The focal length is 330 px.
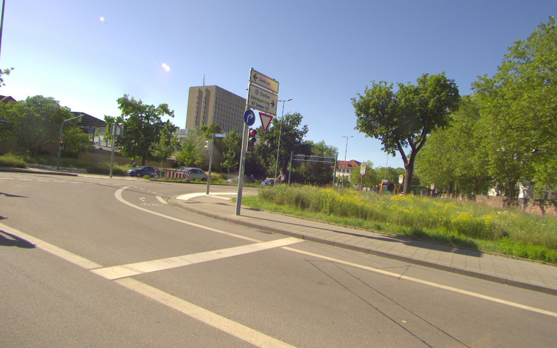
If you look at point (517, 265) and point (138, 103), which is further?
point (138, 103)

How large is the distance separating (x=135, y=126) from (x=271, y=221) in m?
45.9

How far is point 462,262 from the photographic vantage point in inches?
329

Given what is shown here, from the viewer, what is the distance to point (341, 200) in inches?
551

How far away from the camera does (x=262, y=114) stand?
1250cm

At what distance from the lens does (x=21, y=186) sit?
13.5 metres

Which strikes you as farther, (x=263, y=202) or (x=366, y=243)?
(x=263, y=202)

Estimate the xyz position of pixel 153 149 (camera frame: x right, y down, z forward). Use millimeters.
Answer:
(-19589, -3755, 51089)

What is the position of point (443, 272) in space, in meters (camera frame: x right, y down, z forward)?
(3.80, 2.19, 7.49)

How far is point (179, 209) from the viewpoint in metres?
13.1

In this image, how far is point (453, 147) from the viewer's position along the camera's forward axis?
1787 inches

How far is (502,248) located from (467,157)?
35564 millimetres

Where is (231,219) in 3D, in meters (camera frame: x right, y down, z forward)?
(-1.65, 1.51, 11.23)

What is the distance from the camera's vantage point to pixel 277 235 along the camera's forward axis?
9665 millimetres

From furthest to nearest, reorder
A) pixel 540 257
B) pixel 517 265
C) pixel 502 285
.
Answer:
pixel 540 257 > pixel 517 265 > pixel 502 285

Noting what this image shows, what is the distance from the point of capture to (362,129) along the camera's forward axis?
88.5 feet

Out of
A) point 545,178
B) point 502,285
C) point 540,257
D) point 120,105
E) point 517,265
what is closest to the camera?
point 502,285

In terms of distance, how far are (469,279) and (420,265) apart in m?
1.10

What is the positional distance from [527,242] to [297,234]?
7.70 meters

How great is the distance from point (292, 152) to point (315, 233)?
2560 inches

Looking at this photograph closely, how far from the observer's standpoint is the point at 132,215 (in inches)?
397

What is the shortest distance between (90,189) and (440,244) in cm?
1497
